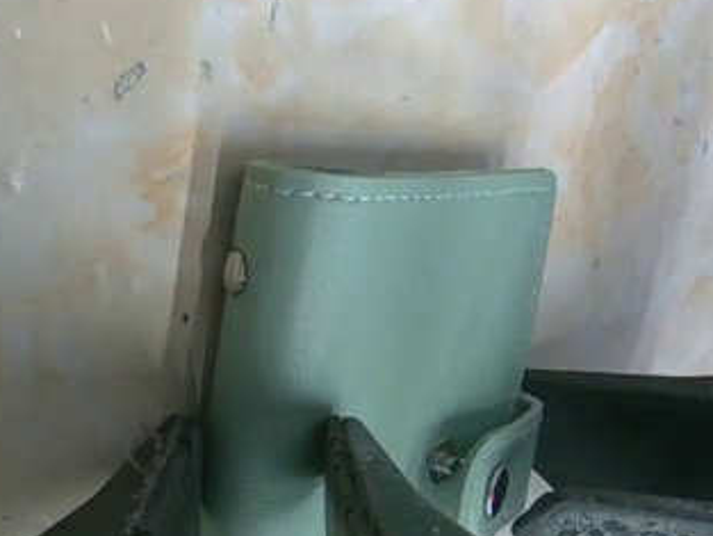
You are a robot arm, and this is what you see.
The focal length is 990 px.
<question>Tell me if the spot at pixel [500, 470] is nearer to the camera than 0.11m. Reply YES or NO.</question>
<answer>NO.</answer>
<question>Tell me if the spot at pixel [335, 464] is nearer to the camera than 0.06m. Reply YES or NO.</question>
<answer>NO.</answer>
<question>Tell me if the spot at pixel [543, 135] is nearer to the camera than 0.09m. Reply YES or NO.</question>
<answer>NO.</answer>
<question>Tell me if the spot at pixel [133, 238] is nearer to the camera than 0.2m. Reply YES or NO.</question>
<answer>YES.</answer>
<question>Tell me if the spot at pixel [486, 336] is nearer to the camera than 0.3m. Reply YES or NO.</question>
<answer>YES.</answer>
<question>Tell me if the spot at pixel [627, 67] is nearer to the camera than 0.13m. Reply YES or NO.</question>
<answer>NO.</answer>
